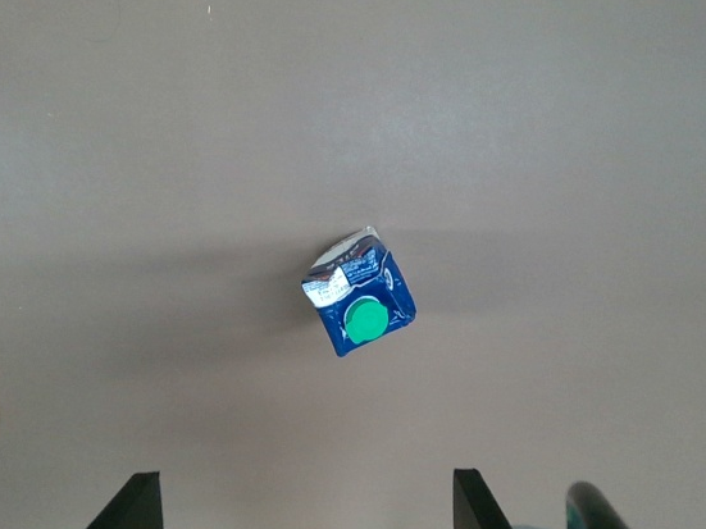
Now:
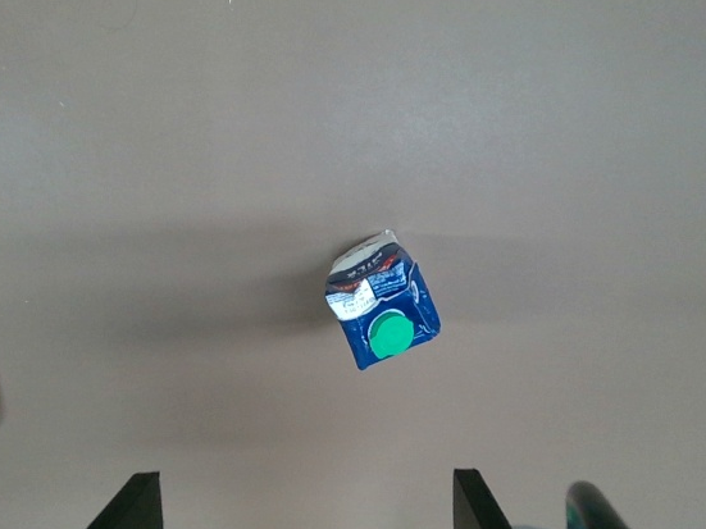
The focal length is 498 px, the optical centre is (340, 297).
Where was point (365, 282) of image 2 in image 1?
[339, 270]
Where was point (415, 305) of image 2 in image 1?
[389, 291]
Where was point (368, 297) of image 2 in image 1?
[342, 284]
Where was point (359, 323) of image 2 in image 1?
[334, 309]
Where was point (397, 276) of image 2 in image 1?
[369, 262]
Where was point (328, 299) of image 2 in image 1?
[304, 287]
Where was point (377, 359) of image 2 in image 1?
[354, 345]
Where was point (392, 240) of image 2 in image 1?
[370, 233]
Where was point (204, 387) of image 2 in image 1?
[195, 387]
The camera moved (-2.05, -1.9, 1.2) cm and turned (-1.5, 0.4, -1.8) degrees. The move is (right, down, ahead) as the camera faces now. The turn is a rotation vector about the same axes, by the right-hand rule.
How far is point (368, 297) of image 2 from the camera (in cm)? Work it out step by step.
In image 1: (342, 284)
Lens distortion: small
Corrected for the turn = (342, 284) rotated by (1.5, -0.4, 1.8) degrees = (339, 271)
Parallax in x = 339 - 368 = -29 px
Pixels from centre = 339 - 340 = -1 px
Depth = (focal length × move right - pixels from centre × move ahead) / parallax = (498 × (-2.05) - (-1) × 1.2) / (-29) = (-1020.9 - (-1.2)) / (-29) = -1019.7 / (-29) = 35.2 cm
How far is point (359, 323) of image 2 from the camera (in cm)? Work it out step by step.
In image 1: (334, 309)
Lens distortion: small
Corrected for the turn = (334, 309) rotated by (1.5, -0.4, 1.8) degrees = (330, 296)
Parallax in x = 330 - 359 = -29 px
Pixels from centre = 330 - 340 = -10 px
Depth = (focal length × move right - pixels from centre × move ahead) / parallax = (498 × (-2.05) - (-10) × 1.2) / (-29) = (-1020.9 - (-12)) / (-29) = -1008.9 / (-29) = 34.8 cm
